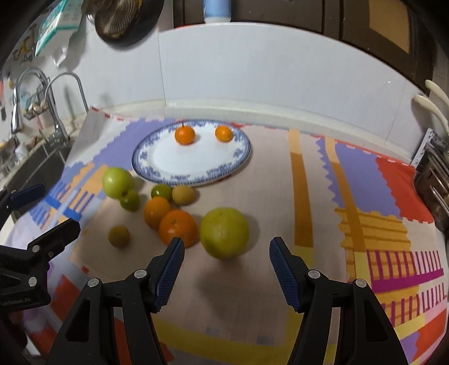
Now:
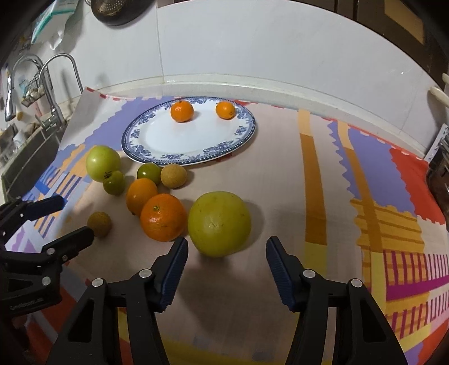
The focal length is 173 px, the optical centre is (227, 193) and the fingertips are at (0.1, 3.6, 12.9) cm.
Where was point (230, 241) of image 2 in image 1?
[234, 246]
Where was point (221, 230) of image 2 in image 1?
[227, 237]
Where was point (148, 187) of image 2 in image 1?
[163, 205]
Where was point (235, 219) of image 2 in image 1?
[237, 229]
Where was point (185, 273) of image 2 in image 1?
[197, 274]
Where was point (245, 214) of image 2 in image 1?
[245, 224]
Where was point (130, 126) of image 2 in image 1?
[138, 148]
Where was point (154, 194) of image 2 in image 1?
[168, 210]
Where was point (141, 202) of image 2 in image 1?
[158, 217]
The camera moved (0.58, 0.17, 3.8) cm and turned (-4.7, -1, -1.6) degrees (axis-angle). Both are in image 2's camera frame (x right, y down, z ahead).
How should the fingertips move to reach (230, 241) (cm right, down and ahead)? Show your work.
Same point in image 1: (234, 246)
Lens distortion: too large to triangulate
Depth by eye ≈ 11.7 cm
Right of the camera = (x - centre x) · depth / focal length = (230 - 227) · 11.7 / 173 = 0.2 cm
Down from the camera = (y - centre y) · depth / focal length = (241 - 193) · 11.7 / 173 = 3.2 cm
From the fingertips = (right, down, depth) - fingertips = (0.2, 3.2, 11.7) - (0.1, 3.6, 12.9) = (0.1, -0.4, -1.2) cm
Would closing now pinch that exact spot? yes
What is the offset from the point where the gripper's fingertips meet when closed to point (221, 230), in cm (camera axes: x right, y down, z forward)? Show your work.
Same point in image 1: (227, 237)
Lens distortion: small
Corrected for the turn = (227, 237) rotated by (4.7, 1, 1.6) degrees = (229, 222)
Parallax in x = 229 - 221 = 8 px, too small to triangulate
Depth by eye ≈ 11.5 cm
Right of the camera = (x - centre x) · depth / focal length = (221 - 227) · 11.5 / 173 = -0.4 cm
Down from the camera = (y - centre y) · depth / focal length = (230 - 193) · 11.5 / 173 = 2.5 cm
From the fingertips = (right, down, depth) - fingertips = (-0.4, 2.5, 11.5) - (0.1, 3.6, 12.9) = (-0.5, -1.1, -1.4) cm
Would closing now pinch that exact spot? maybe
